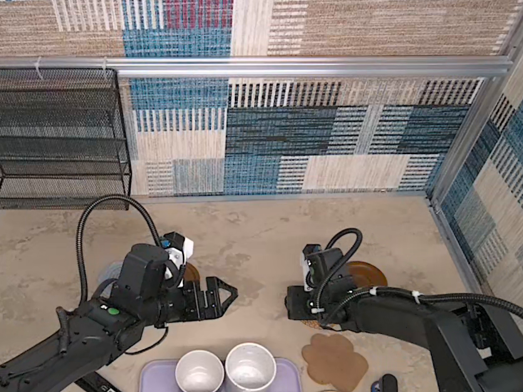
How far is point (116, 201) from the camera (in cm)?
72.7
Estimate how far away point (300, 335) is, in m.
0.984
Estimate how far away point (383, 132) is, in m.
1.125
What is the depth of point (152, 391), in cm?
90.7
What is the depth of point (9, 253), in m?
1.129
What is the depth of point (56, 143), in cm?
112.8
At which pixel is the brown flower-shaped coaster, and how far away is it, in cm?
(332, 360), 93.4 cm
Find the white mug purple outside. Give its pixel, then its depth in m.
(200, 374), 0.900 m
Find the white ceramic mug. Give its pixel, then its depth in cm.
(251, 369), 91.1 cm
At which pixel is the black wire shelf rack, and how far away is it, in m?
(32, 137), 1.113 m
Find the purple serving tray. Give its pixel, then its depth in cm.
(158, 381), 91.3 cm
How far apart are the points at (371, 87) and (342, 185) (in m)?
0.288
